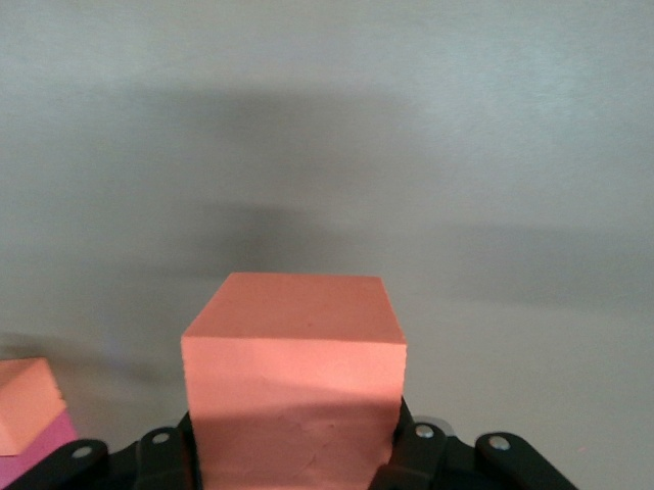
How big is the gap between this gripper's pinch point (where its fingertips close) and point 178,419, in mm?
292

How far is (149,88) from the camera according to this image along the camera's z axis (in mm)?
286

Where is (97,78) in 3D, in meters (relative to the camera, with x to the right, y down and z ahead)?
(-0.170, -0.124, 0.288)

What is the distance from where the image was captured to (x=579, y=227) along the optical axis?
288 millimetres

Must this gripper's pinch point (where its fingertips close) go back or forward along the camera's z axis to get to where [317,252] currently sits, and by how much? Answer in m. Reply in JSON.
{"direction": "forward", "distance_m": 0.152}

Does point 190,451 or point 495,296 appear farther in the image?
point 495,296

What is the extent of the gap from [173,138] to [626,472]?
19.22 inches

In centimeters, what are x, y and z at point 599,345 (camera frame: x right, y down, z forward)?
(22.0, 8.1, 31.9)

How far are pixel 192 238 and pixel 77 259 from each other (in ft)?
0.36

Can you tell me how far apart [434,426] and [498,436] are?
0.68 inches

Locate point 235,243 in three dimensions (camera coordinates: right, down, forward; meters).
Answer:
(-0.076, -0.003, 0.321)

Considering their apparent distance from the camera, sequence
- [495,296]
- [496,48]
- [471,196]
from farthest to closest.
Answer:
[495,296] > [471,196] > [496,48]

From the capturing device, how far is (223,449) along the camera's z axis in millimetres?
114

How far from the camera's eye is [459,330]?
327 mm

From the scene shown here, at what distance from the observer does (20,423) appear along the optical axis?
35.1 centimetres

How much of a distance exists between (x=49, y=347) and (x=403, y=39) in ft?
1.36

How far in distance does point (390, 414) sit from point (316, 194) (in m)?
0.21

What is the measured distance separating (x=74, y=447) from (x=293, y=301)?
71 millimetres

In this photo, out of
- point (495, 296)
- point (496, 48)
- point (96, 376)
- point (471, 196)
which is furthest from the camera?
point (96, 376)

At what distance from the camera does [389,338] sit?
110 millimetres

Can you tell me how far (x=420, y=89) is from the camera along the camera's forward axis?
26.8 cm

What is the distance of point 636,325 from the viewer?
1.016ft

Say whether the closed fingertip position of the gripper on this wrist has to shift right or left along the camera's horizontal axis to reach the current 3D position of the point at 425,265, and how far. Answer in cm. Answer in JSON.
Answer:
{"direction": "right", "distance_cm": 8.6}

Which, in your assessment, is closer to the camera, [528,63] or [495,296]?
[528,63]

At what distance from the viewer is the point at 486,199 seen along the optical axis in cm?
28.8

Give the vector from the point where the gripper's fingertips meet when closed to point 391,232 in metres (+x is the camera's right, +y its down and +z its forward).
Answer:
(0.059, -0.071, 0.140)

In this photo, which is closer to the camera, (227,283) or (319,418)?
(319,418)
